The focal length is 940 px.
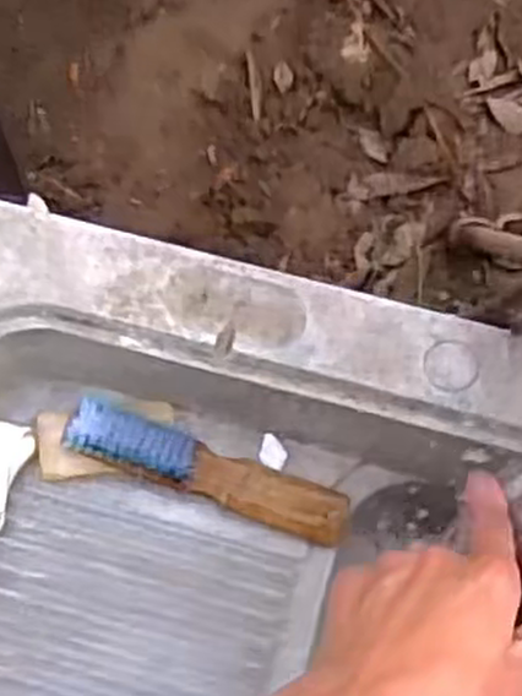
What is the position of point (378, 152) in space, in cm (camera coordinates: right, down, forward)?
(21.3, -35.3, 182.6)

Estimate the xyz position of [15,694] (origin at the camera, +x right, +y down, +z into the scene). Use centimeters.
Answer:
(-16.4, 23.0, 59.6)

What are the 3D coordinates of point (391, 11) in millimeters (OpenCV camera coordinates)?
(251, -648, 1974)

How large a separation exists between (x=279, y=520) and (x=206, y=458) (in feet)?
0.230

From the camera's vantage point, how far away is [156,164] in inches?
69.51

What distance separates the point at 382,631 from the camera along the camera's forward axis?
377 mm

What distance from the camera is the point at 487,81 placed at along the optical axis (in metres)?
1.895

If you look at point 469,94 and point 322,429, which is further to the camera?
point 469,94

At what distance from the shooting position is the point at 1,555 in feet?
2.150

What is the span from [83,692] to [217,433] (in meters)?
0.217

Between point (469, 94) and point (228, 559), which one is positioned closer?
point (228, 559)

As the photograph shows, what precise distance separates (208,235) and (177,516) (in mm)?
1051

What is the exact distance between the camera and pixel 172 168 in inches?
69.32

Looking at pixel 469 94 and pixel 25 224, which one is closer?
pixel 25 224

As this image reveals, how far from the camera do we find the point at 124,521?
0.681m

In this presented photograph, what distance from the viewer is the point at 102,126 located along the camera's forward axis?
1798 mm

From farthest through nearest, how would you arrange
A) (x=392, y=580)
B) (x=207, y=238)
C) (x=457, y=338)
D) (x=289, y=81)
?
(x=289, y=81) → (x=207, y=238) → (x=457, y=338) → (x=392, y=580)

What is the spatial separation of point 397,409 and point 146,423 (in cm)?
17.8

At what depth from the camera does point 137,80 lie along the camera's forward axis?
72.76 inches

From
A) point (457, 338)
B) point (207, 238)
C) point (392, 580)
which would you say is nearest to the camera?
point (392, 580)

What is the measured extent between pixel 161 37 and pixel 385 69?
0.432 metres

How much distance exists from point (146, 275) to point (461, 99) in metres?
1.358

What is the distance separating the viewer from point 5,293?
659 mm
